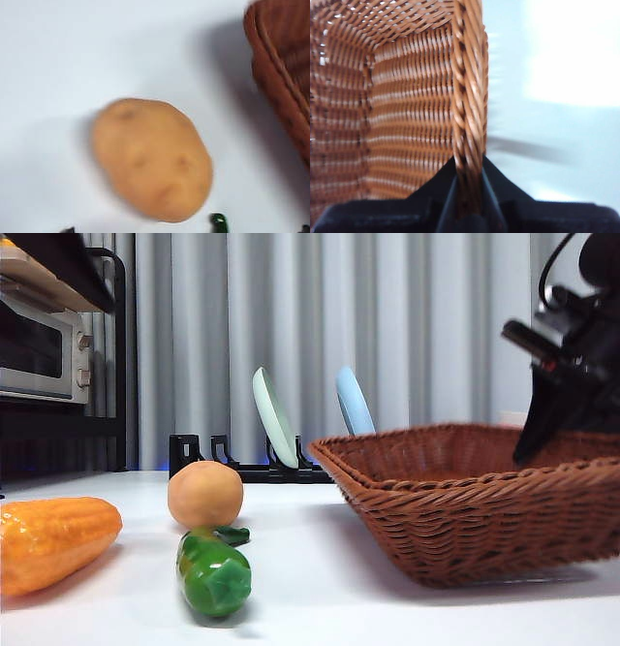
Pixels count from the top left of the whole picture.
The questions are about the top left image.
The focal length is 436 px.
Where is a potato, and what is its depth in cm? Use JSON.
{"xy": [152, 158], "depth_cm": 26.1}
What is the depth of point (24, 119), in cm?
30.7
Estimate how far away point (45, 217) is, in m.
0.28
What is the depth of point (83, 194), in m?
0.30
